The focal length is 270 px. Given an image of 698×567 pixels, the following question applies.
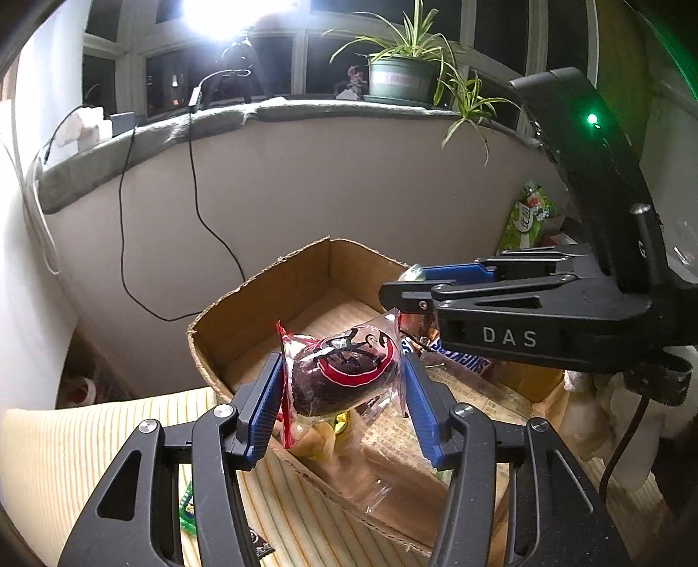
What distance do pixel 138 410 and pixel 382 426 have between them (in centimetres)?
20.7

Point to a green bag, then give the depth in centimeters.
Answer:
[528, 214], 62.9 centimeters

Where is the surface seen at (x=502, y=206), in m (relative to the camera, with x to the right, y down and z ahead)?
(0.463, -0.241, 0.659)

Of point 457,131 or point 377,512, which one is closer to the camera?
point 377,512

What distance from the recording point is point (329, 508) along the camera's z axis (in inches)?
5.38

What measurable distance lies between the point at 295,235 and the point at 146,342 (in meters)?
0.422

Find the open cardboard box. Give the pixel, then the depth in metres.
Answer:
[271,305], 0.234 metres

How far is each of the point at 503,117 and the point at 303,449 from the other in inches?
78.54

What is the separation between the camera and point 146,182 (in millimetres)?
311

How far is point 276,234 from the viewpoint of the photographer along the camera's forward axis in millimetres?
474

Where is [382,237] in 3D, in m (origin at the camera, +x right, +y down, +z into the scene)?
(0.084, -0.113, 0.573)

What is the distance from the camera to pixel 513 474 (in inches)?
2.24

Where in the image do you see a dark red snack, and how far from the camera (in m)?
[344,372], 0.098 m

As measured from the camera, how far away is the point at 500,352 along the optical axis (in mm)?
75

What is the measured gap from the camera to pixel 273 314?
0.240 m

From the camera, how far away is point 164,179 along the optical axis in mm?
323

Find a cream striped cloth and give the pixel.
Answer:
(87, 444)

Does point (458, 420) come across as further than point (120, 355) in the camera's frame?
No

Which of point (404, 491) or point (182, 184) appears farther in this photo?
point (182, 184)

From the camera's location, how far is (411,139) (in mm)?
446

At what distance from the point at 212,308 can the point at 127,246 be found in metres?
0.334
